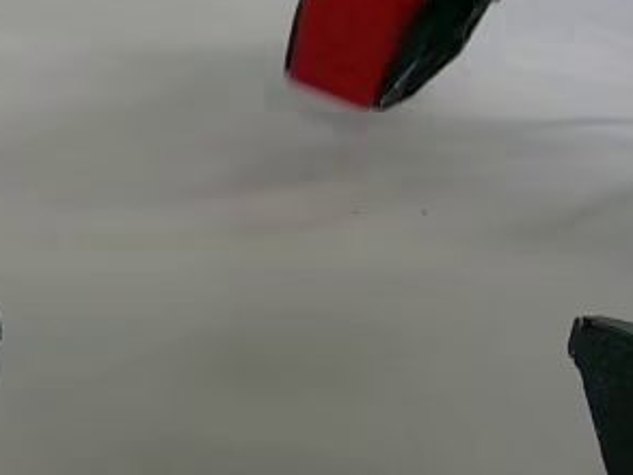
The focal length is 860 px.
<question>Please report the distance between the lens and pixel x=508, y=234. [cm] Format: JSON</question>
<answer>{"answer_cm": 29.6}</answer>
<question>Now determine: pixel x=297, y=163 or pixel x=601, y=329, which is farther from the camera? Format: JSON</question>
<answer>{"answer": "pixel x=297, y=163"}</answer>
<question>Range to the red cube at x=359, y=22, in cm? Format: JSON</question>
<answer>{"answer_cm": 30.7}</answer>
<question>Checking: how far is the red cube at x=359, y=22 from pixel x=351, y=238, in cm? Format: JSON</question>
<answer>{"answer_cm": 8.4}</answer>
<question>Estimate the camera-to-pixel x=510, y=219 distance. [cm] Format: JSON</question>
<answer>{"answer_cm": 30.6}</answer>
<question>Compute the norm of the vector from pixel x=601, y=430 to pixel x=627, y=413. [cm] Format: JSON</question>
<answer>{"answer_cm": 0.7}</answer>
